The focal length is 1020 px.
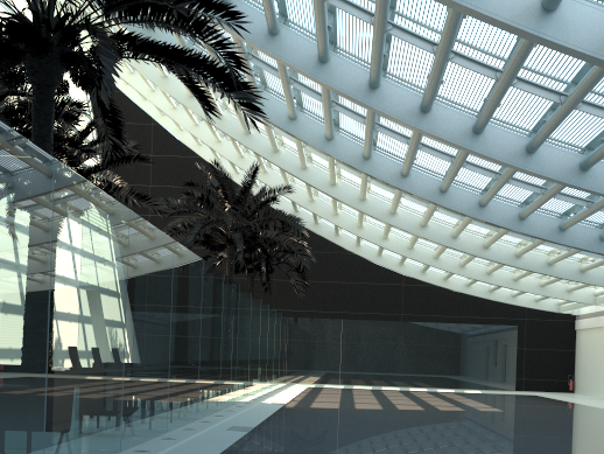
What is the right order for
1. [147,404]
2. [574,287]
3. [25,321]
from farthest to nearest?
[574,287]
[147,404]
[25,321]

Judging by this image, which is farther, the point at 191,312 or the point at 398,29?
the point at 191,312

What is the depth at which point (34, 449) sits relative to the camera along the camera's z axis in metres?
7.93

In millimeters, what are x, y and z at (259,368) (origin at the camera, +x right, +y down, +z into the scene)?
(-1186, 3930, 28140)

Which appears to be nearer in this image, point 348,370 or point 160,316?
point 160,316

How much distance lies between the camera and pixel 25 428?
771 cm

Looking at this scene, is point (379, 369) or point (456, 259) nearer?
point (456, 259)

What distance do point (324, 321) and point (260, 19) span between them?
2391cm

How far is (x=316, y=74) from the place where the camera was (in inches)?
694

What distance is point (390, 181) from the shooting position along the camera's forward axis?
77.1ft

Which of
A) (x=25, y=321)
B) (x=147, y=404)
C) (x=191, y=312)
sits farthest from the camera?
(x=191, y=312)

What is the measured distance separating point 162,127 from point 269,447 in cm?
3177

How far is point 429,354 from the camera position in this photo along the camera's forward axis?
40.2 metres

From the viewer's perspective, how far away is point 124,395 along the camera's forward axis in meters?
11.1

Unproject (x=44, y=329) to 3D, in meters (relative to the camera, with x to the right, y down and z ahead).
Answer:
(-2.05, 0.83, 8.21)

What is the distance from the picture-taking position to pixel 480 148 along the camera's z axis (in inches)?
683

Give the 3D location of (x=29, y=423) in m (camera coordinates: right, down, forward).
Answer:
(-2.09, 1.51, 7.82)

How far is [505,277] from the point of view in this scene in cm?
3519

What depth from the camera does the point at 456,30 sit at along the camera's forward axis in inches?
523

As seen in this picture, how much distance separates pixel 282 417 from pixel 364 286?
76.4ft

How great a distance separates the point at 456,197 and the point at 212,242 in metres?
10.1

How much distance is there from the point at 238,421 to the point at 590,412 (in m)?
11.8

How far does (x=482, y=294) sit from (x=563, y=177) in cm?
2440
